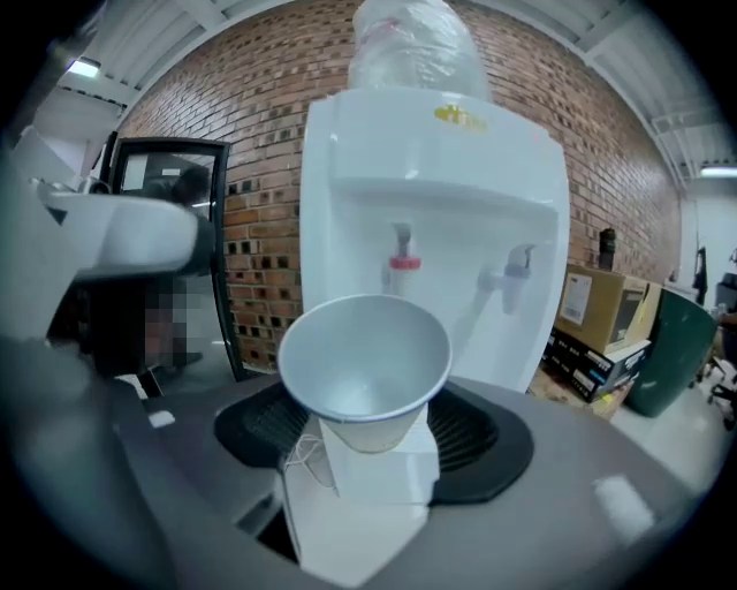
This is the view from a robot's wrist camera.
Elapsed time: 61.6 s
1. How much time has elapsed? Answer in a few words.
61.6 s
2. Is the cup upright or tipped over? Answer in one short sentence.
The cup is upright.
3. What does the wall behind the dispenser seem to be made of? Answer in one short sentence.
It seems to be made of brick.
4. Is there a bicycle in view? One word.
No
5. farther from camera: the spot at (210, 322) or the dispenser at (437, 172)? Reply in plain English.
Looks like the spot at (210, 322).
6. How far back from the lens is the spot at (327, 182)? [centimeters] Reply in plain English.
It's roughly 13.1 cm from the lens.
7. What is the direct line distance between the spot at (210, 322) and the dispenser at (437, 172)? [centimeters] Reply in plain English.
That's roughly 70.8 cm.
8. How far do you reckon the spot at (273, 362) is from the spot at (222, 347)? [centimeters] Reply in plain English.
Around 25.6 cm.
